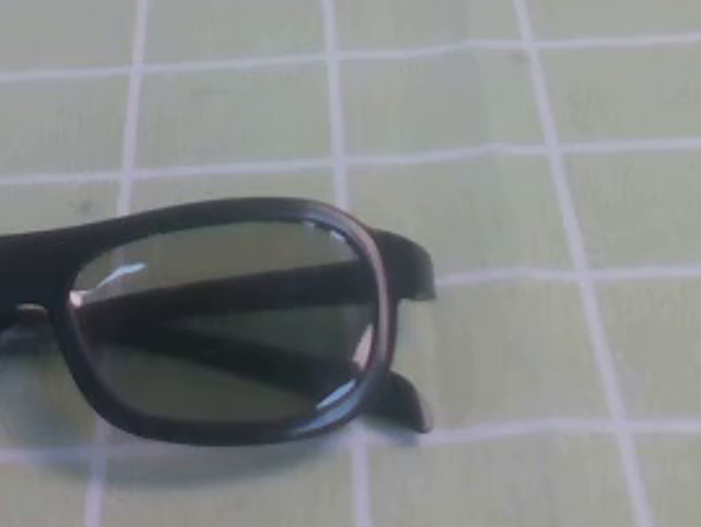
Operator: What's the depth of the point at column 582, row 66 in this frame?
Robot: 38.3 centimeters
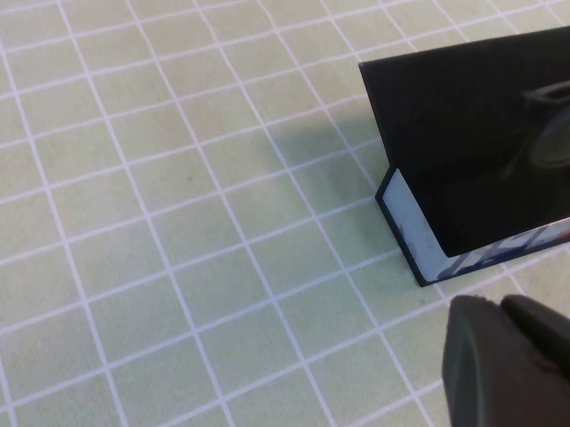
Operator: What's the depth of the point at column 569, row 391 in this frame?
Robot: 7.6 centimeters
